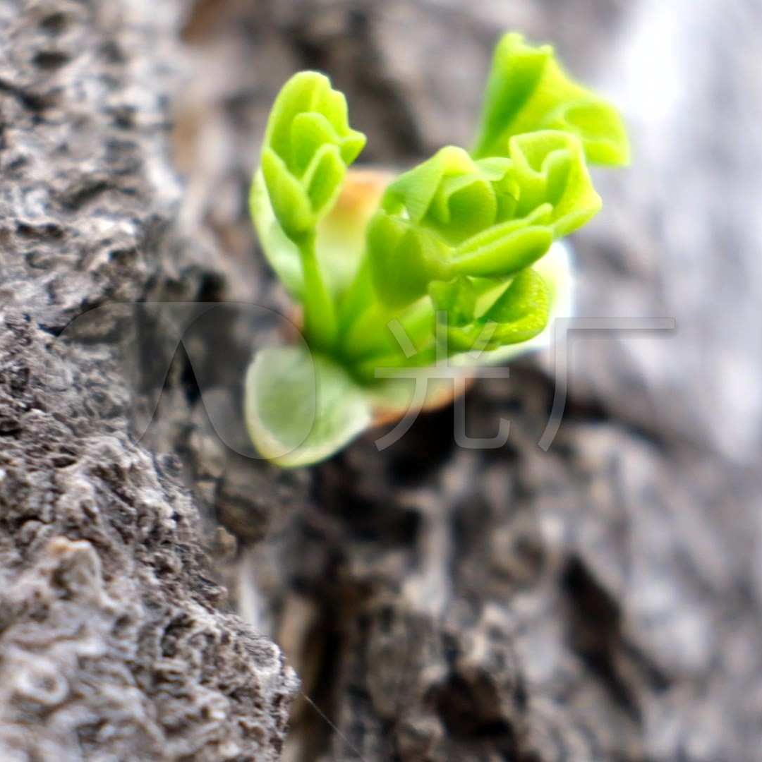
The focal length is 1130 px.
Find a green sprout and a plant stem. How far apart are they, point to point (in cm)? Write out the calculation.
Green sprout: pixel (416, 248), depth ≈ 4.1 cm
Plant stem: pixel (316, 297), depth ≈ 4.5 cm
Difference in the image plane ≈ 0.4 cm
Depth difference = 4.5 - 4.1 = 0.4 cm
Straight-line distance = √(difference in the image plane² + depth difference²) = √(0.4² + 0.4²) = 0.6 cm
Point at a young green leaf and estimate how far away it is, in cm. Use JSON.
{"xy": [307, 152], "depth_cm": 4.1}
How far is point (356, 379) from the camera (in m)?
0.05
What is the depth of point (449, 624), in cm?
4.6
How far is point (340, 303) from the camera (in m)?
0.05
